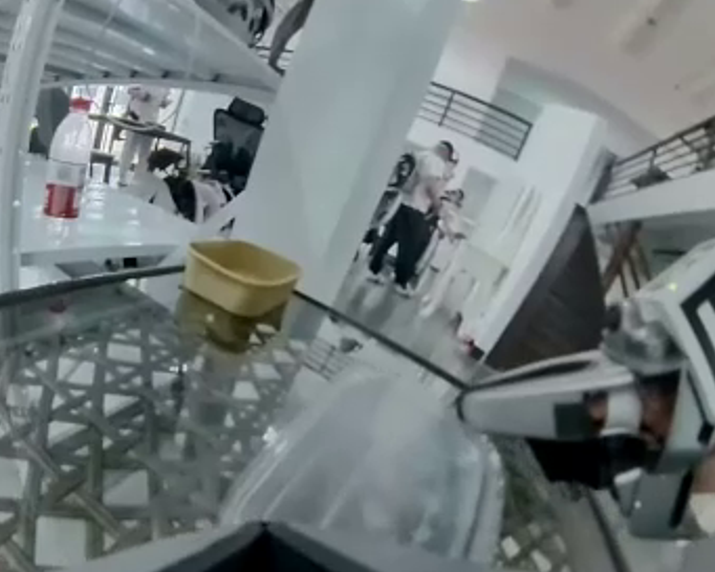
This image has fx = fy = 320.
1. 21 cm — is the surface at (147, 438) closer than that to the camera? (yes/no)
yes
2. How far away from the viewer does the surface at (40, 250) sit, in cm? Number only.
31.1
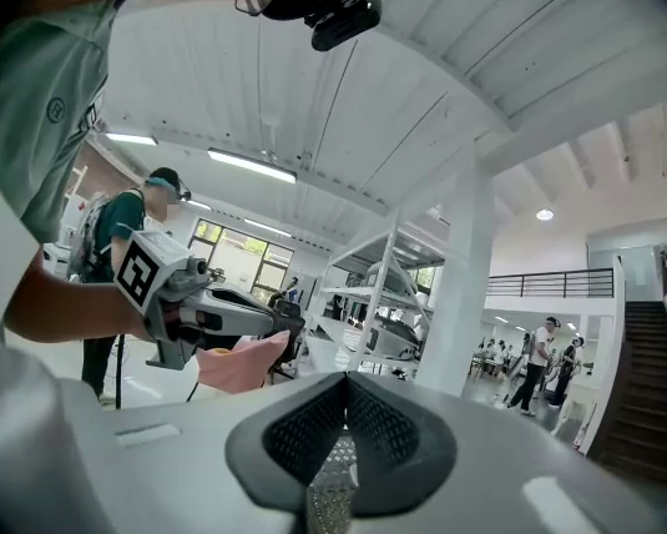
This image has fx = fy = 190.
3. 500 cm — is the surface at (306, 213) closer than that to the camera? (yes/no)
yes
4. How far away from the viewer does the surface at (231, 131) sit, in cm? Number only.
197.7
